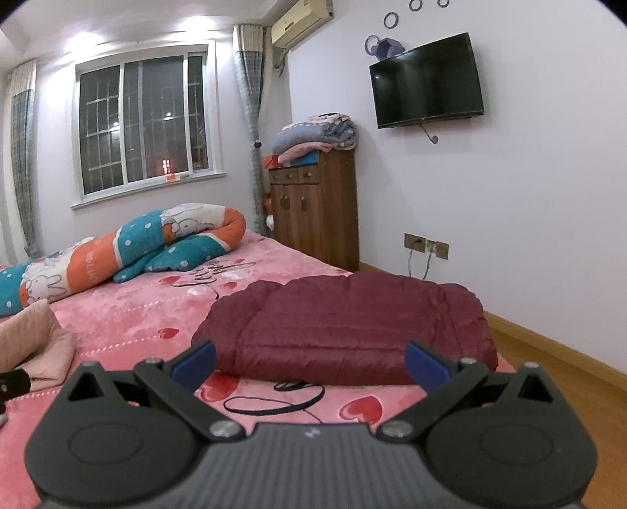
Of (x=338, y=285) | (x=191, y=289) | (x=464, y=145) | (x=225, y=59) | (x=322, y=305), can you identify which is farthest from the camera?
(x=225, y=59)

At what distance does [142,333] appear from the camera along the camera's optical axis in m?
0.530

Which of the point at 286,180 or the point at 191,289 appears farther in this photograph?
the point at 286,180

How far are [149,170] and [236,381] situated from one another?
235.9 centimetres

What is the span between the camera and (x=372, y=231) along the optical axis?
1.769 metres

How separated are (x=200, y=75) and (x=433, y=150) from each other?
6.985ft

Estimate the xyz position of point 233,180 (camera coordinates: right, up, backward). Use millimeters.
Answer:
(-694, 796, -2329)

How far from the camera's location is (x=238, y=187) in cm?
236.6

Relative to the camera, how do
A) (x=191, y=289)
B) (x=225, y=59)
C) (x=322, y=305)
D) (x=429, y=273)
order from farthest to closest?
1. (x=225, y=59)
2. (x=429, y=273)
3. (x=191, y=289)
4. (x=322, y=305)

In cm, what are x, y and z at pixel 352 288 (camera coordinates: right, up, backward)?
(6.5, -2.6, -51.3)

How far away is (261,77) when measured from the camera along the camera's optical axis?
6.793 ft

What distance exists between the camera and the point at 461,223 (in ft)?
3.963

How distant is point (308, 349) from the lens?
1.209 ft

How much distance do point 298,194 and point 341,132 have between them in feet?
1.753

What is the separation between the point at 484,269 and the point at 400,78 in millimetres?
991

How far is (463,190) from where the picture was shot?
3.772ft

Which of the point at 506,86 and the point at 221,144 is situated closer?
the point at 506,86

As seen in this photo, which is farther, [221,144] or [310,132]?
[221,144]

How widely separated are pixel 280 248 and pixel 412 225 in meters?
0.805

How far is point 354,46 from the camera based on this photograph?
54.55 inches

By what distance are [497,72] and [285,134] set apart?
1.296 m

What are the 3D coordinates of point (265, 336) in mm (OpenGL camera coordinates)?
(-69, -87, -397)

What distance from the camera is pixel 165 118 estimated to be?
6.596ft
